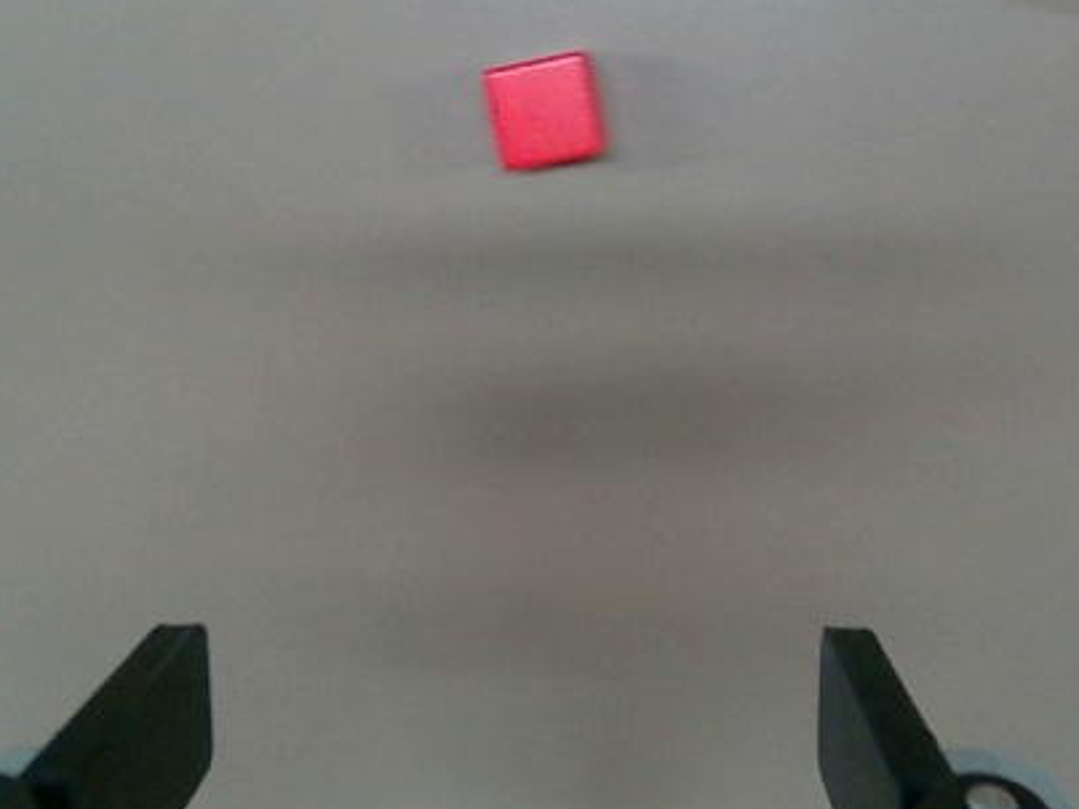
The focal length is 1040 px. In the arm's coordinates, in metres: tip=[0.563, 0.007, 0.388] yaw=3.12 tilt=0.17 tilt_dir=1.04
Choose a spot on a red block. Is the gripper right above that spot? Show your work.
Red block: pixel (540, 100)
Where the gripper would land: (625, 201)
Offset right in the image ≈ -0.038 m
Offset up in the image ≈ 0.057 m
Image right, in the arm's axes = (cos(yaw), sin(yaw)) = (cos(3.12), sin(3.12)) = (-1.000, 0.022)
Image up, in the arm's axes = (-sin(yaw), cos(yaw)) = (-0.022, -1.000)
Move = offset right · image right + offset up · image up = -0.038 · (-1.000, 0.022) + 0.057 · (-0.022, -1.000) = (0.037, -0.058) m
Target = tip + move = (0.563, 0.007) + (0.037, -0.058) = (0.600, -0.051) m
Distance to move = √(0.037² + (-0.058)²) = 0.069 m
Lined up (within 0.02 m)? 0.069 ≥ 0.02, so no
